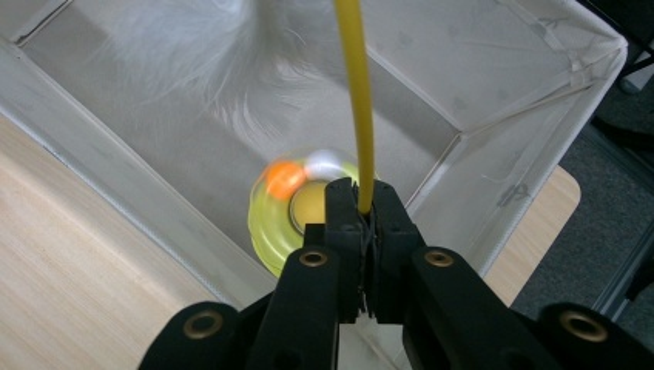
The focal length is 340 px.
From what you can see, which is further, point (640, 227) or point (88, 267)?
point (640, 227)

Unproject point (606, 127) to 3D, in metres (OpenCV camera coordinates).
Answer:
(0.916, -0.188, 1.086)

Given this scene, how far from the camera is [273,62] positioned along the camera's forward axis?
1.280 ft

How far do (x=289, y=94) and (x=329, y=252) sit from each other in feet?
1.098

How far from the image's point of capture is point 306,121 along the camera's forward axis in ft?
1.259

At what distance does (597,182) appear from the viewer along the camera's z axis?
1085 mm

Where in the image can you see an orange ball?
(283, 179)

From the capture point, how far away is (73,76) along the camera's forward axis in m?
0.370

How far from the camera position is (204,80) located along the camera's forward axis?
0.380 m

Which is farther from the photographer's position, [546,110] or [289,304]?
[546,110]

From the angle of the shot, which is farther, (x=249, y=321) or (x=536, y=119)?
(x=536, y=119)

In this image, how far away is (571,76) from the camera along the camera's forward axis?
241mm

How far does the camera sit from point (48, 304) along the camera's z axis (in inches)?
13.39

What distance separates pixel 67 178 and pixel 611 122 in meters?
1.460

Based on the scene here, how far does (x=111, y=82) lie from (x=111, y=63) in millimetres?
22

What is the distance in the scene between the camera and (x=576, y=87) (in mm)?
236

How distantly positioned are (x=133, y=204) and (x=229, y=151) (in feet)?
0.602

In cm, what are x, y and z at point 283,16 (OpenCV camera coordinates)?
(-5.2, -20.0, 39.7)
